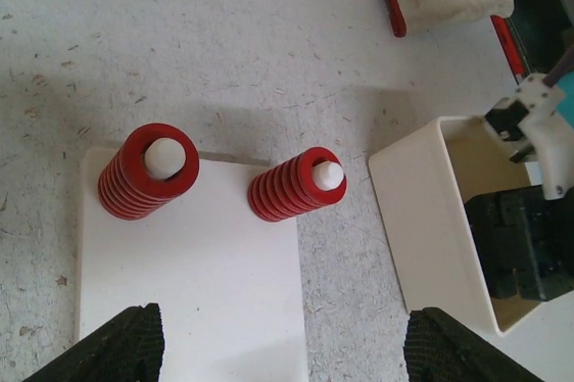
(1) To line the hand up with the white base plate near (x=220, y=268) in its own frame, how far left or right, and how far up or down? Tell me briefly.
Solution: Move 3.7 centimetres left and 5.7 centimetres down.
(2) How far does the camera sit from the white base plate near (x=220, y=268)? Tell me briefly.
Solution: 21.2 centimetres or so.
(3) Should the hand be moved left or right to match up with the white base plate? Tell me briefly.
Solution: Left!
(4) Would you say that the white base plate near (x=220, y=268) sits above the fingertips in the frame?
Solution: Yes.
